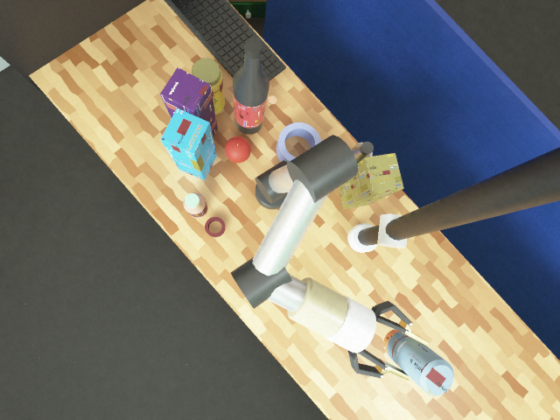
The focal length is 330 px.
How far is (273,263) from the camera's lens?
486mm

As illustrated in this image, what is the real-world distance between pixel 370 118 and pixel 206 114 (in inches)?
32.27

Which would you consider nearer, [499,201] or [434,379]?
[499,201]

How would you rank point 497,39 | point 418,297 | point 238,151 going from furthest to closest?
point 497,39, point 418,297, point 238,151

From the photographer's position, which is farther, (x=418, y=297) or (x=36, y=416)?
(x=36, y=416)

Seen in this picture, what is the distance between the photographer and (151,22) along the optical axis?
873mm

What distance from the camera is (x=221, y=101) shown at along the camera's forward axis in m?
0.808

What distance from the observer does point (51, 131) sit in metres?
1.458

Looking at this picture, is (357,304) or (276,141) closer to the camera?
(357,304)

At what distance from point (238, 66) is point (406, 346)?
75.4cm

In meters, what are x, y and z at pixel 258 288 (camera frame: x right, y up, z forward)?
(-0.032, -0.116, 0.489)

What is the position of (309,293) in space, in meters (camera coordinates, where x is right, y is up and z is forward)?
(0.045, -0.129, 0.509)

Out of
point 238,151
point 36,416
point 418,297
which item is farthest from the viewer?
point 36,416

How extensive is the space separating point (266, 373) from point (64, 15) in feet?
4.514

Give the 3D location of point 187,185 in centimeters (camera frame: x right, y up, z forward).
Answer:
(-22.7, 6.1, 81.4)

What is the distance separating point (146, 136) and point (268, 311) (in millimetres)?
524

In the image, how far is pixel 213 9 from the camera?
0.885 meters

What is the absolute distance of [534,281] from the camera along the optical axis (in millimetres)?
1221

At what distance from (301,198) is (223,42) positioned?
62.1cm

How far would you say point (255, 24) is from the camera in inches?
65.49

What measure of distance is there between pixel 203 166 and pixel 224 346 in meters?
0.941

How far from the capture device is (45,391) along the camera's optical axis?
4.241 ft

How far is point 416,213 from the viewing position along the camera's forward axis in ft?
1.676
